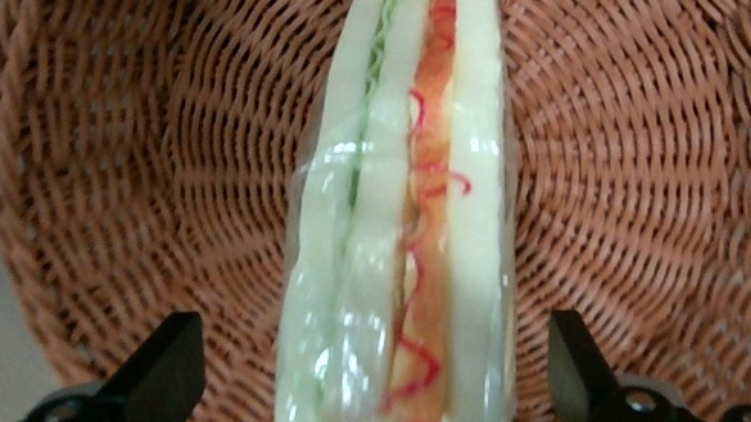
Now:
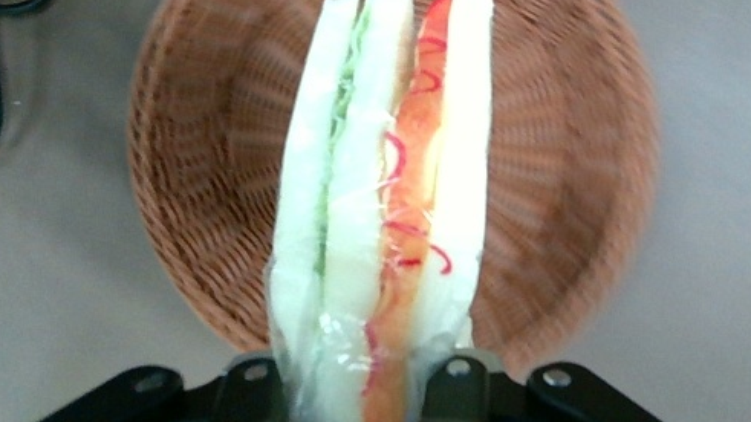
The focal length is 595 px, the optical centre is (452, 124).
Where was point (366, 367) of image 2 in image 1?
moved
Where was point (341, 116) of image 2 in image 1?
moved
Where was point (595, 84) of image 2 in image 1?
out of view
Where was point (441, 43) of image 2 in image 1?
moved
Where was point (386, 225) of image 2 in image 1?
moved
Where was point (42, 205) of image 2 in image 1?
out of view
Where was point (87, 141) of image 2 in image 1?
out of view
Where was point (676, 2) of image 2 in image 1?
out of view
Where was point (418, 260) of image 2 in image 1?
moved
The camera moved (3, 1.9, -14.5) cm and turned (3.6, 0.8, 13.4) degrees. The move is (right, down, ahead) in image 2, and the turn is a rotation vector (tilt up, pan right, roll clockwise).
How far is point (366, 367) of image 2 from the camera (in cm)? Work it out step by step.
Match in image 1: it moved, so can't triangulate
Depth by eye ≈ 11.3 cm
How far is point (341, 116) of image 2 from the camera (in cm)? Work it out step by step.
Match in image 1: it moved, so can't triangulate
Depth by eye ≈ 13.5 cm
